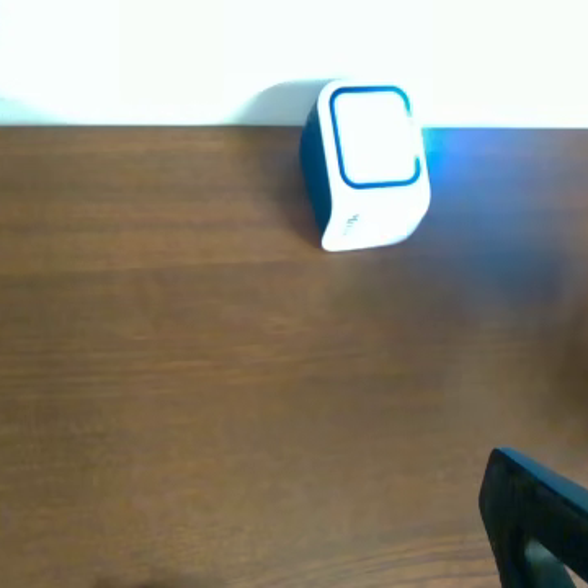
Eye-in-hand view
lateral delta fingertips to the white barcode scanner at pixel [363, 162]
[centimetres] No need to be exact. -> Roughly 11 centimetres to the right.
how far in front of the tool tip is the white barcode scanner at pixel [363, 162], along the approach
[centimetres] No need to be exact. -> The white barcode scanner at pixel [363, 162]: 37 centimetres.
